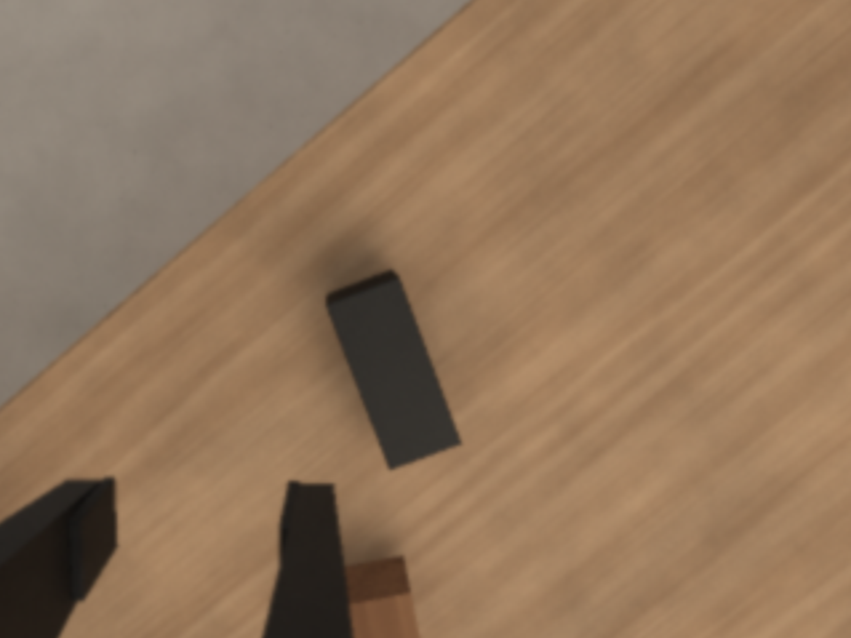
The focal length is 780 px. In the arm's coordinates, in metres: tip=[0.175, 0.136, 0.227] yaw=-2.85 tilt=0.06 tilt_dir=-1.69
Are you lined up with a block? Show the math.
Block: at (393, 369)
Going straight down, the gripper lands at: (268, 362)
Error right in the image: about 0.047 m
Error up in the image: about 0.006 m
Image right, in the arm's axes = (cos(yaw), sin(yaw)) = (cos(-2.85), sin(-2.85)) = (-0.958, -0.287)
Image up, in the arm's axes = (-sin(yaw), cos(yaw)) = (0.287, -0.958)
Move = error right * image right + error up * image up = 0.047 * (-0.958, -0.287) + 0.006 * (0.287, -0.958) = (-0.043, -0.019) m
New position = tip + move = (0.175, 0.136) + (-0.043, -0.019) = (0.132, 0.117) m
Distance to move = sqrt((-0.043)^2 + (-0.019)^2) = 0.047 m
Lined up (within 0.02 m)? 0.047 >= 0.02, so no
